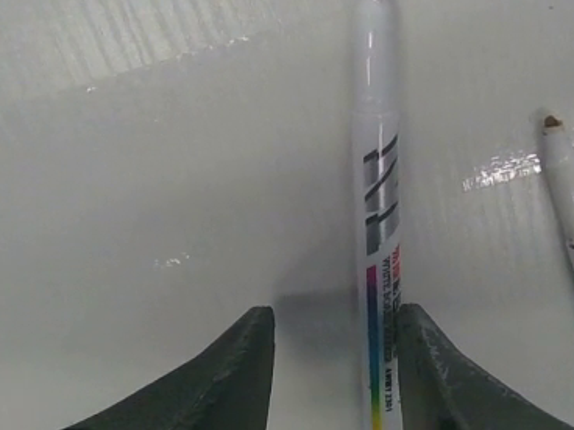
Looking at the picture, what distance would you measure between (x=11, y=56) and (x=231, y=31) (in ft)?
0.162

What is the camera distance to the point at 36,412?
0.589 feet

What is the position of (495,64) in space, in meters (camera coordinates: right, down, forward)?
(0.045, -0.033, 0.127)

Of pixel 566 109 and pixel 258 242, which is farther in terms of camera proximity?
pixel 258 242

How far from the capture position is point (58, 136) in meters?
0.147

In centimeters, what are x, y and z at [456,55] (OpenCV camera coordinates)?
(3.6, -3.4, 12.7)

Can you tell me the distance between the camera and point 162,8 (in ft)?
0.435

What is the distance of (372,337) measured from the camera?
15.1 cm

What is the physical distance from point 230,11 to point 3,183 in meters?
0.069

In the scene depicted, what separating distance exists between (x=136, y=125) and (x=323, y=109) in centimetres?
4.3

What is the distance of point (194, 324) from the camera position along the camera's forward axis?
162mm

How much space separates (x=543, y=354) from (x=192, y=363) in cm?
9.5

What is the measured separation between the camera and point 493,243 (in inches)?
5.60

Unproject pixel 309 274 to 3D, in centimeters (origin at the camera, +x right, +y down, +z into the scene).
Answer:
(0.6, 1.5, 15.2)

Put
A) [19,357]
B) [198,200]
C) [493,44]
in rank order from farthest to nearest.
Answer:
1. [19,357]
2. [198,200]
3. [493,44]

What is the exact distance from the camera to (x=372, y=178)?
0.455 feet

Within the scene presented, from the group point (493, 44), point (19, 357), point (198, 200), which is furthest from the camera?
point (19, 357)

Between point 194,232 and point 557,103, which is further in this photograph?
point 194,232

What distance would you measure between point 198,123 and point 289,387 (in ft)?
0.244

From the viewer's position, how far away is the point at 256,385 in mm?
125

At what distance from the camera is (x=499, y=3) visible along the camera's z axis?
122mm

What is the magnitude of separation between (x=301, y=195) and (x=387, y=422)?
0.221 feet

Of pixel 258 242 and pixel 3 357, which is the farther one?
pixel 3 357
